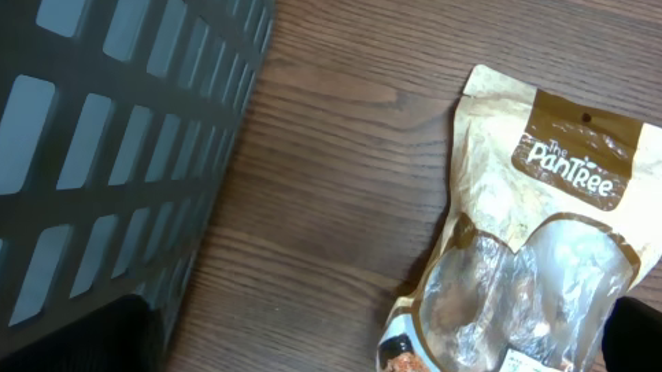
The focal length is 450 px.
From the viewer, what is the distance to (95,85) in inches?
5.32

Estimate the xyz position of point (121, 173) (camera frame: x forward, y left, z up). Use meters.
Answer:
(0.167, 0.075, 0.005)

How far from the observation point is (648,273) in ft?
0.92

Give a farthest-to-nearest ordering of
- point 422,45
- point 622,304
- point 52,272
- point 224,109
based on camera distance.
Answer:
point 422,45 → point 224,109 → point 52,272 → point 622,304

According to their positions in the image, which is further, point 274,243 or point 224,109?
point 274,243

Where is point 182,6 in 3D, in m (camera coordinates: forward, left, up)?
(0.170, 0.056, 0.068)

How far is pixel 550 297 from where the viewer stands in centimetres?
26.2

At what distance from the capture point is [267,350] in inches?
12.46

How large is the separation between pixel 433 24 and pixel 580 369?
0.24m

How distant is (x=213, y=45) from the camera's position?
0.21 meters

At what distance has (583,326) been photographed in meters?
0.26

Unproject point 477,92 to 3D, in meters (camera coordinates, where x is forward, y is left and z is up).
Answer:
(0.290, -0.099, 0.063)

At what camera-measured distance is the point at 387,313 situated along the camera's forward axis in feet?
1.00

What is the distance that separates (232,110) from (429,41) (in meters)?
0.14

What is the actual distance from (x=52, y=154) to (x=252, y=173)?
189 mm

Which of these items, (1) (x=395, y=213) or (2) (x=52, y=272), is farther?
(1) (x=395, y=213)

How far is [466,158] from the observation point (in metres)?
0.27

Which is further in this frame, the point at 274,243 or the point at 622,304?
the point at 274,243

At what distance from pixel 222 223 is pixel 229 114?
84 mm

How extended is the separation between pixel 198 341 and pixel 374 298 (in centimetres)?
12.7

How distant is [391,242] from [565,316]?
0.384ft

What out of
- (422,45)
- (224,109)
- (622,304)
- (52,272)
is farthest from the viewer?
(422,45)

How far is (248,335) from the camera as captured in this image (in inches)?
12.52
